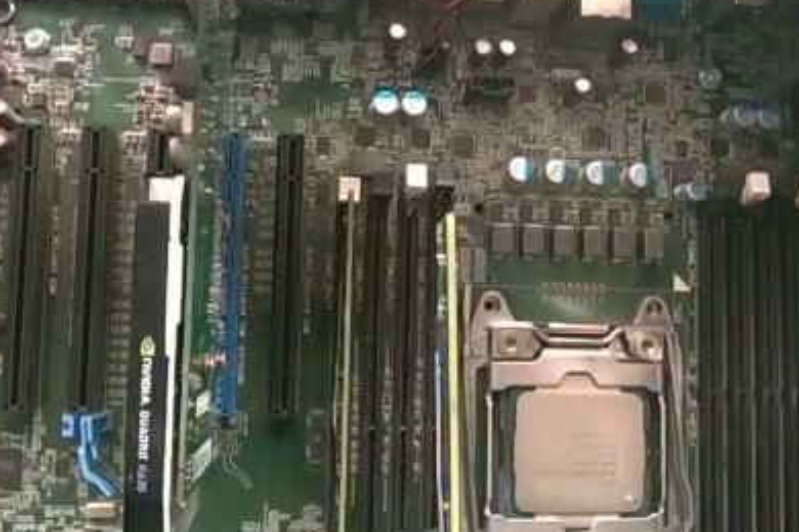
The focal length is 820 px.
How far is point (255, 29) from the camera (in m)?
0.271
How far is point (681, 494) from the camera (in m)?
0.270
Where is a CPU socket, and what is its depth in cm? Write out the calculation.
Pixel: (576, 414)
Edges: (476, 448), (687, 448)
Size in pixels = 687 - 476 = 211 px
True size ~ 7.0 cm
Distance = focal length * true size / size in pixels = 820 * 7.0 / 211 = 27.2 cm
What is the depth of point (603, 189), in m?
0.278
